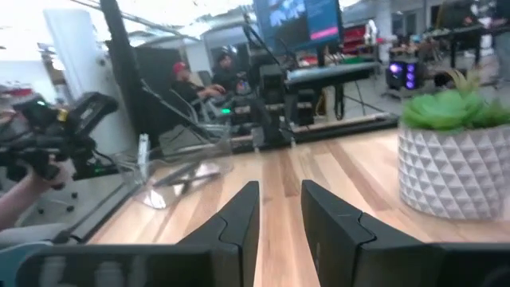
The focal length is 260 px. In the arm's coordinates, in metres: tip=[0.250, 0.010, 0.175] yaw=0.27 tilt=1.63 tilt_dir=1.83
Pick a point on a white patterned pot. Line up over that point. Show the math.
White patterned pot: pixel (454, 166)
Going straight down, the gripper lands: below the image
Gap right in the image: about 0.230 m
Gap up in the image: about 0.203 m
Image right, in the arm's axes = (cos(yaw), sin(yaw)) = (cos(0.27), sin(0.27)) = (0.964, 0.267)
Image up, in the arm's axes = (-sin(yaw), cos(yaw)) = (-0.267, 0.964)
Move = gap right * image right + gap up * image up = 0.230 * (0.964, 0.267) + 0.203 * (-0.267, 0.964) = (0.168, 0.257) m
Goal = tip + move = (0.250, 0.010) + (0.168, 0.257) = (0.418, 0.267) m
Length of the move = sqrt(0.168^2 + 0.257^2) = 0.307 m
Lined up already (within 0.02 m)? 0.307 >= 0.02, so no
